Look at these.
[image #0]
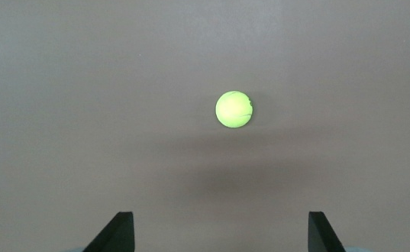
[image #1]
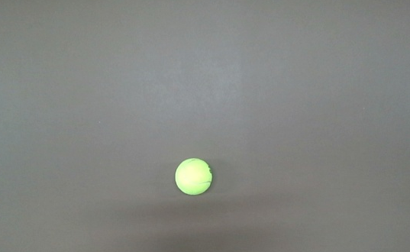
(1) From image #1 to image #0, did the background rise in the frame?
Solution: yes
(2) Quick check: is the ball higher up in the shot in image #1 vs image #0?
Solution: no
